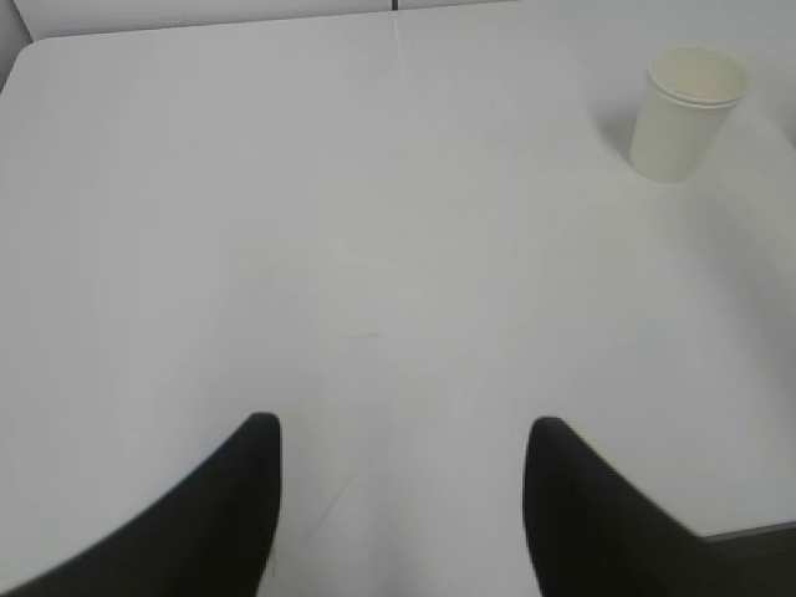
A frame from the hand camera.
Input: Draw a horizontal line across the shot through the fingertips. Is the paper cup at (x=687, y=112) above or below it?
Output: Above.
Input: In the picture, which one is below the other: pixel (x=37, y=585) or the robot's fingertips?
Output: Pixel (x=37, y=585).
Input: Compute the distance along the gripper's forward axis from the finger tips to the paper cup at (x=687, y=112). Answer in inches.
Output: 14 in.
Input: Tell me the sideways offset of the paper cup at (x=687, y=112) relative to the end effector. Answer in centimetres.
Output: 20 cm right.
